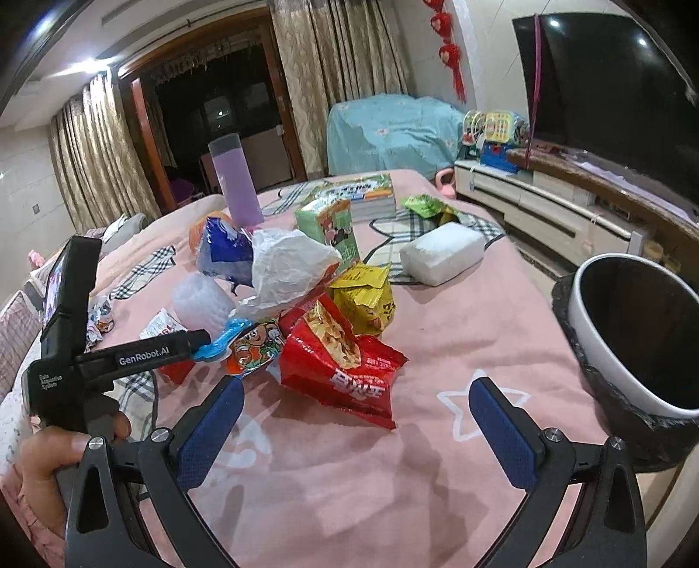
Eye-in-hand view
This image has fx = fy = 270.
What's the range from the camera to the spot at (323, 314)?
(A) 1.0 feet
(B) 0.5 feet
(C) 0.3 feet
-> B
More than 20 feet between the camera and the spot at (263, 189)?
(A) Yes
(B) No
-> B
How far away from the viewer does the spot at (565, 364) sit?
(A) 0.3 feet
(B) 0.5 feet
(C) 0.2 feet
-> B
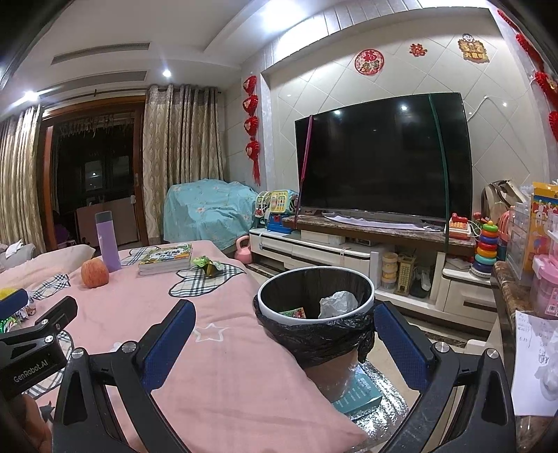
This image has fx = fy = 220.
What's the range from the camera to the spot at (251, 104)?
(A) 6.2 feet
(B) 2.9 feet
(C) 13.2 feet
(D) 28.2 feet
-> A
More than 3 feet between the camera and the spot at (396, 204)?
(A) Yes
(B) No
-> A
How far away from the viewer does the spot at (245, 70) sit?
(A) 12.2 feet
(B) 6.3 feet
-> B
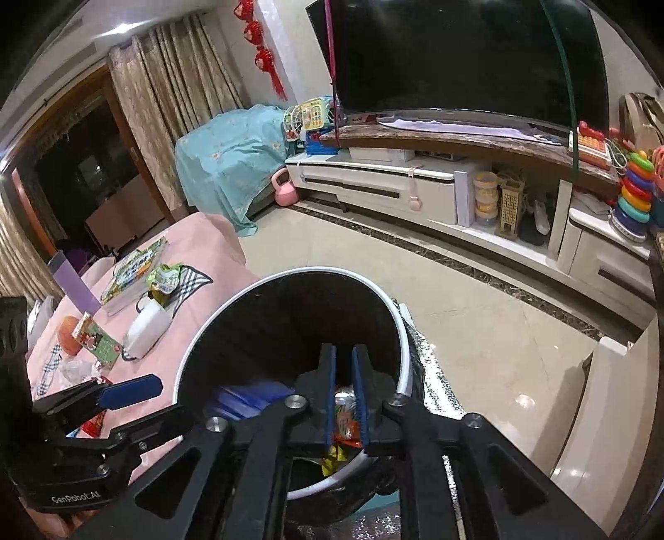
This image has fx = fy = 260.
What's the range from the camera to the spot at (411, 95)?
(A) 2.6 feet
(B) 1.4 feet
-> A
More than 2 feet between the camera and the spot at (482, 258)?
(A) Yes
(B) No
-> A
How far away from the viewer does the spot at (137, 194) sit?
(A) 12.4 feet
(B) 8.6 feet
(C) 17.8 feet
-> B
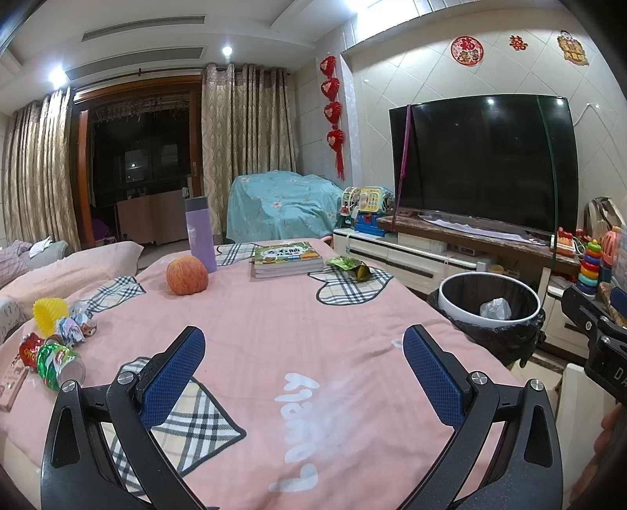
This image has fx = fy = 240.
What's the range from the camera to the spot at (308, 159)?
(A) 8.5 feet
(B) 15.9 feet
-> A
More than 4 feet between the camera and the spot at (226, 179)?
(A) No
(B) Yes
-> B
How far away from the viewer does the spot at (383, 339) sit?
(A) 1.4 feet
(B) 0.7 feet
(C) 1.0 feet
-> C
